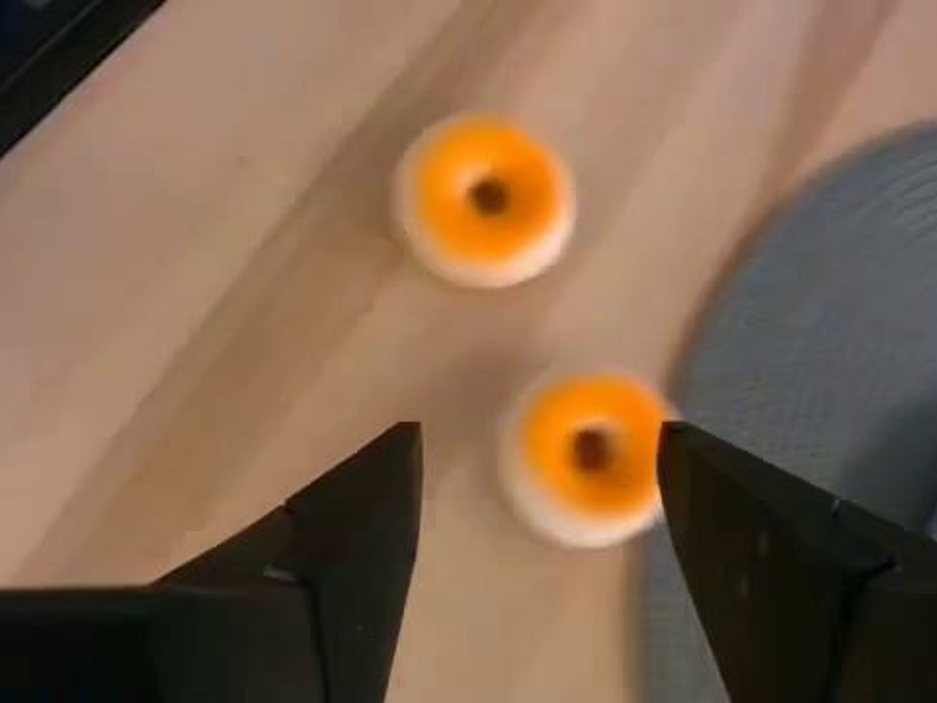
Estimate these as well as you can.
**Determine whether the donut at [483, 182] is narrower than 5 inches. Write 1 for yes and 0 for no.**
1

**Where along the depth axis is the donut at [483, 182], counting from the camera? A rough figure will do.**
7 inches

